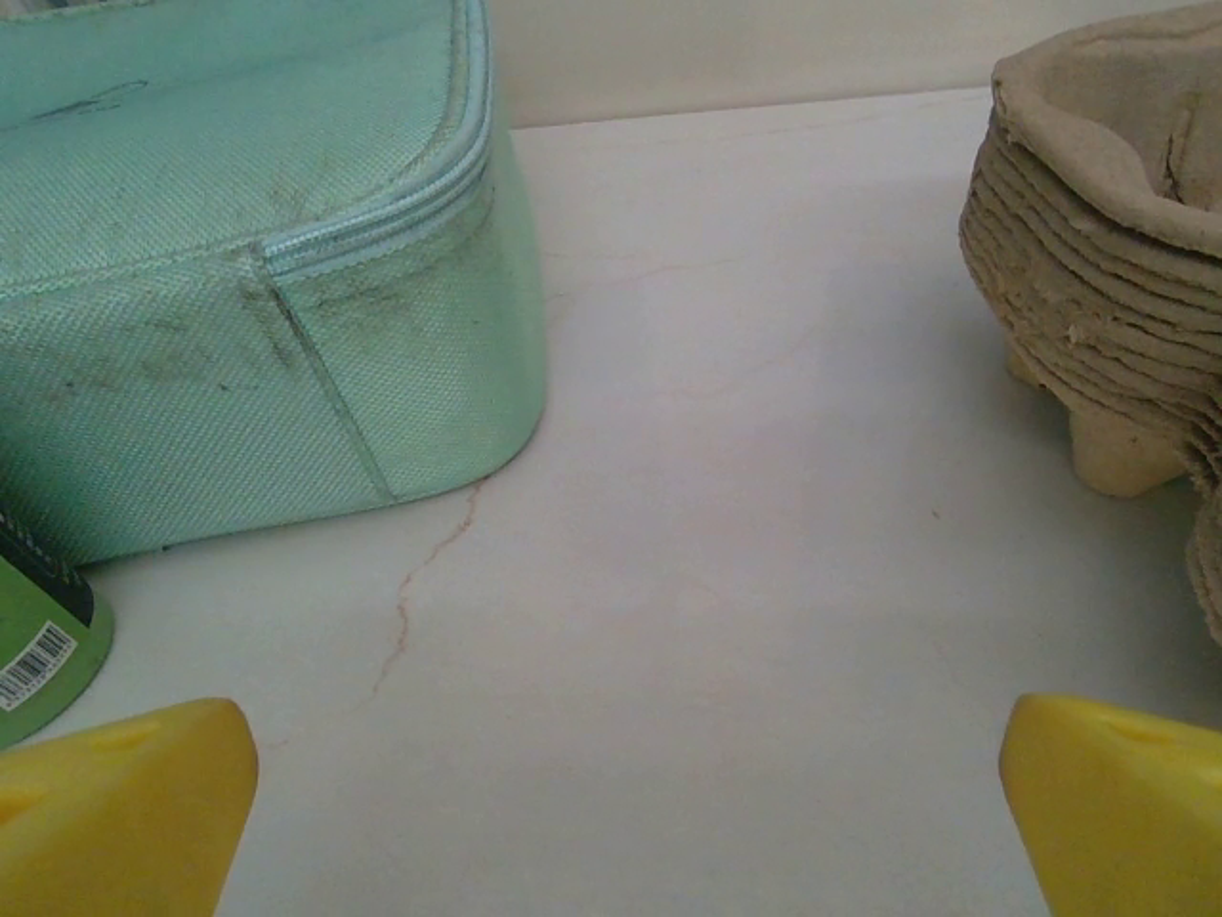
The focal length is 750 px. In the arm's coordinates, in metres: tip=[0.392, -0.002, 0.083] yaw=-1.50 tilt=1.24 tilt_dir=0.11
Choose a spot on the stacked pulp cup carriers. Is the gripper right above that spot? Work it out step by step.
Stacked pulp cup carriers: at (1110, 249)
Going straight down, the gripper lands at: (660, 898)
Offset right in the picture ≈ 0.095 m
Offset up in the picture ≈ 0.088 m
Picture right, in the arm's axes = (cos(yaw), sin(yaw)) = (cos(-1.50), sin(-1.50)) = (0.071, -0.997)
Picture up, in the arm's axes = (-sin(yaw), cos(yaw)) = (0.997, 0.071)
Move = offset right × picture right + offset up × picture up = 0.095 × (0.071, -0.997) + 0.088 × (0.997, 0.071) = (0.094, -0.088) m
Goal = tip + move = (0.392, -0.002) + (0.094, -0.088) = (0.486, -0.090) m
Distance to move = √(0.094² + (-0.088)²) = 0.129 m
Lined up (within 0.02 m)? 0.129 ≥ 0.02, so no
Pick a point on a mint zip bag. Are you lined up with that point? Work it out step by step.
Mint zip bag: at (230, 270)
Going straight down, the gripper lands at: (660, 898)
Offset right in the picture ≈ -0.082 m
Offset up in the picture ≈ 0.099 m
Picture right, in the arm's axes = (cos(yaw), sin(yaw)) = (cos(-1.50), sin(-1.50)) = (0.071, -0.997)
Picture up, in the arm's axes = (-sin(yaw), cos(yaw)) = (0.997, 0.071)
Move = offset right × picture right + offset up × picture up = -0.082 × (0.071, -0.997) + 0.099 × (0.997, 0.071) = (0.093, 0.089) m
Goal = tip + move = (0.392, -0.002) + (0.093, 0.089) = (0.485, 0.087) m
Distance to move = √(0.093² + 0.089²) = 0.129 m
Lined up (within 0.02 m)? 0.129 ≥ 0.02, so no
